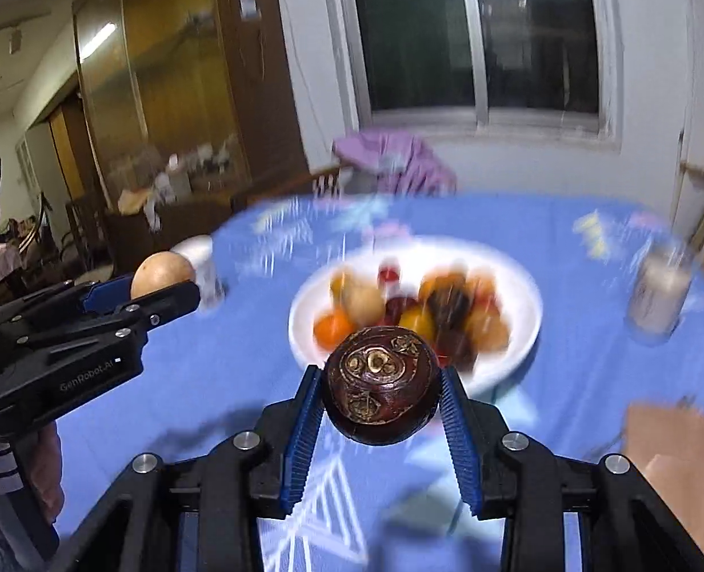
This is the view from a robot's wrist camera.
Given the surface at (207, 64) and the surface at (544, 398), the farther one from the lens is the surface at (207, 64).
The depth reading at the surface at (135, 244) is 154.3 centimetres.
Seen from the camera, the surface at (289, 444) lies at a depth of 7.8 centimetres.
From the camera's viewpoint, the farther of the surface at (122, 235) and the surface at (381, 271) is the surface at (122, 235).
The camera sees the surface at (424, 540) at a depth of 19.0 centimetres.
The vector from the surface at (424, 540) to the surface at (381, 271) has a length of 30.8 centimetres.
